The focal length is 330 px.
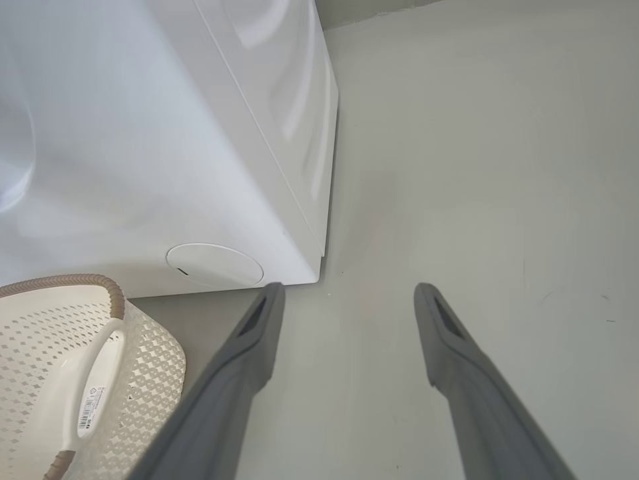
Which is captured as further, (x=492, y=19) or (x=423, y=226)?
(x=492, y=19)

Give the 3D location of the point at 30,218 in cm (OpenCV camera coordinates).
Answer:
(-28.1, -2.1, 32.4)

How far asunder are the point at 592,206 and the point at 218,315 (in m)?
0.474

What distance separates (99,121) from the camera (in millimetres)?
222

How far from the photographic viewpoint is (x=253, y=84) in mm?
267

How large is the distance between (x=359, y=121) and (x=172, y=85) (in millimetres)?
409

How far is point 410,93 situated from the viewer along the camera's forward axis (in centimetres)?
55.3

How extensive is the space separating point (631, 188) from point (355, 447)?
1.365 feet

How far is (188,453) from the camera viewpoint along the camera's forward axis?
2.21 inches

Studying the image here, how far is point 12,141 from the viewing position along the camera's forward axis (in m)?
0.254

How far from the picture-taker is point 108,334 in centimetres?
29.0

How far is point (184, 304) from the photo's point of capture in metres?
0.469

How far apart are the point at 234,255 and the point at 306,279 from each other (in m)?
0.089

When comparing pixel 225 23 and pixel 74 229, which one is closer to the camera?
pixel 225 23

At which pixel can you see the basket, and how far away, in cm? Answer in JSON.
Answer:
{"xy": [13, 373], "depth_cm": 43.9}

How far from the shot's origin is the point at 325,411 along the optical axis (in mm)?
335

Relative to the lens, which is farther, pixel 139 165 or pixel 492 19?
pixel 492 19

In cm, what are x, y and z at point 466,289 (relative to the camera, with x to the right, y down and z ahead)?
(16.2, 5.4, 35.1)
